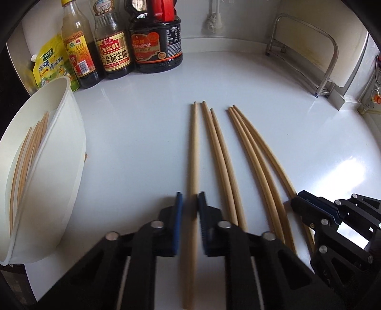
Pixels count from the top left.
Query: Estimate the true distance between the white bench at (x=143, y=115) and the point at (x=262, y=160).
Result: 15.9 cm
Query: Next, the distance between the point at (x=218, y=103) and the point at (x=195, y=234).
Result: 16.8 cm
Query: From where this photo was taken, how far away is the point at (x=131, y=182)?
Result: 13.7 cm
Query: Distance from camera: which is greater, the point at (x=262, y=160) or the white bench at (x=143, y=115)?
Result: the white bench at (x=143, y=115)
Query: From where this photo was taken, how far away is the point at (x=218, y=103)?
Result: 19.3 cm
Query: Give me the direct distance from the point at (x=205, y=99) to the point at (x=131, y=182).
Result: 14.9 cm
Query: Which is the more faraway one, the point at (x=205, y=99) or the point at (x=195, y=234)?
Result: the point at (x=205, y=99)
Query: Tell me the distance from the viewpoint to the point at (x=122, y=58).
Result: 21.1 cm
